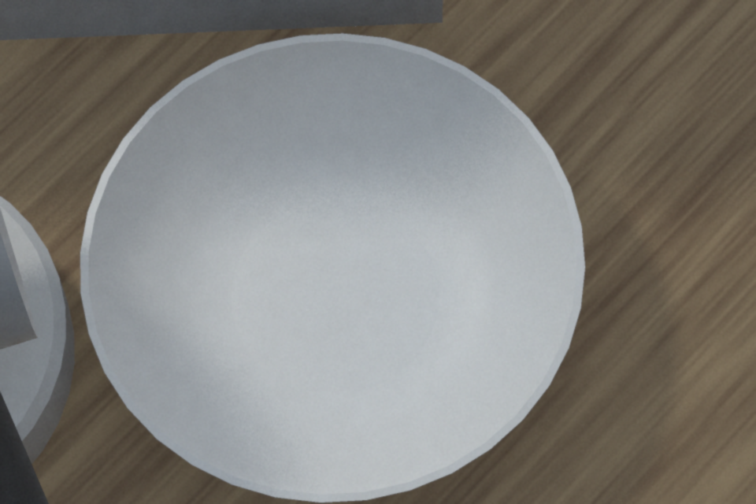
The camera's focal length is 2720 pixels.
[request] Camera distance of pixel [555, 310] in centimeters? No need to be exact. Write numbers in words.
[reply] one hundred centimetres
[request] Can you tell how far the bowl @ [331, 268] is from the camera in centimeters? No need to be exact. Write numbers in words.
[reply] one hundred four centimetres
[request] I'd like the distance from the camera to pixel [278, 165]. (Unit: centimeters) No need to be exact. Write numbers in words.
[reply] one hundred five centimetres
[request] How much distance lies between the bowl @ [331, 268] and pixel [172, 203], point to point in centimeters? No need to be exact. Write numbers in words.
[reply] seven centimetres
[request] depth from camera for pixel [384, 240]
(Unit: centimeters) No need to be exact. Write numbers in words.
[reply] one hundred five centimetres
